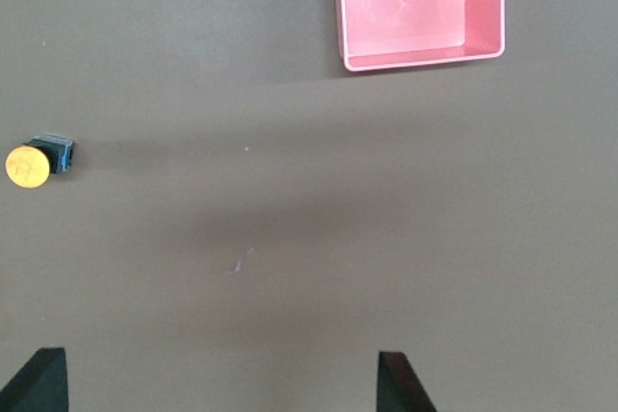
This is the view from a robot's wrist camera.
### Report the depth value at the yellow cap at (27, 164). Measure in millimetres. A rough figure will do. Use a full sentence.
The estimated depth of the yellow cap at (27, 164) from the camera is 477mm.

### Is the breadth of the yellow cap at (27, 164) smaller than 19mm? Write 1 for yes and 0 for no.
0

